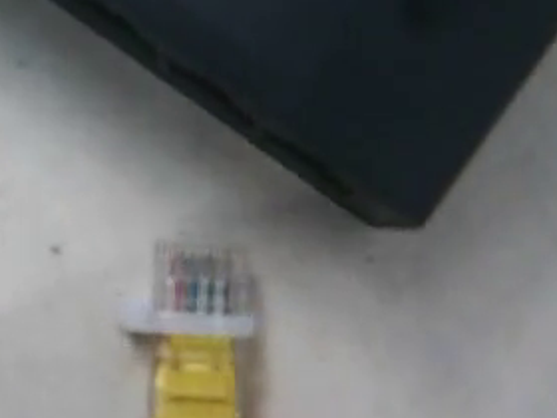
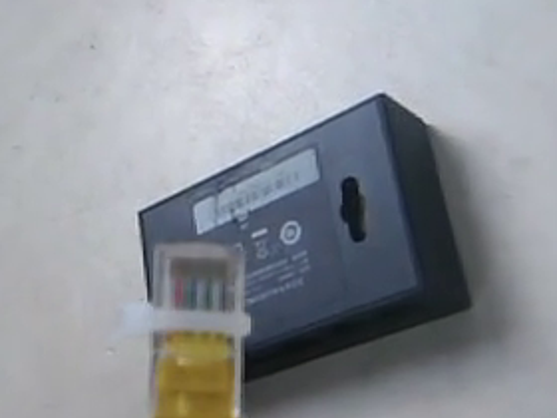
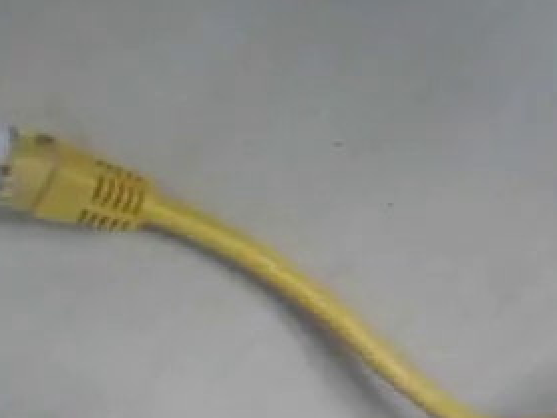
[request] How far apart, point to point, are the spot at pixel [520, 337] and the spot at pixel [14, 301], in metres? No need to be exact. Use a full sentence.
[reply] The distance of the spot at pixel [520, 337] from the spot at pixel [14, 301] is about 0.10 m.
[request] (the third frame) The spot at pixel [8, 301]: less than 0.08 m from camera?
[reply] Nope.
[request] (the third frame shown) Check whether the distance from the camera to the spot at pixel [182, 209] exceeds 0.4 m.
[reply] Nope.
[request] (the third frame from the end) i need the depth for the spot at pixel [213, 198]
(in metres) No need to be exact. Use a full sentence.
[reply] Along the camera's viewing axis, the spot at pixel [213, 198] is 0.13 m out.
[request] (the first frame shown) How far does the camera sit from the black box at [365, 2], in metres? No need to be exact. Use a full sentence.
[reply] The distance from the camera to the black box at [365, 2] is 0.11 m.
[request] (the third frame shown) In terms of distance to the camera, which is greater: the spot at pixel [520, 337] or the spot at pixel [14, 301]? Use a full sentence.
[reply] Between the spot at pixel [14, 301] and the spot at pixel [520, 337], the one that lies farther from the camera is the spot at pixel [520, 337].
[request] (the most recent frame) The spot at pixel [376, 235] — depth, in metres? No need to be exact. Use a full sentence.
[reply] The camera sees the spot at pixel [376, 235] at a depth of 0.20 m.
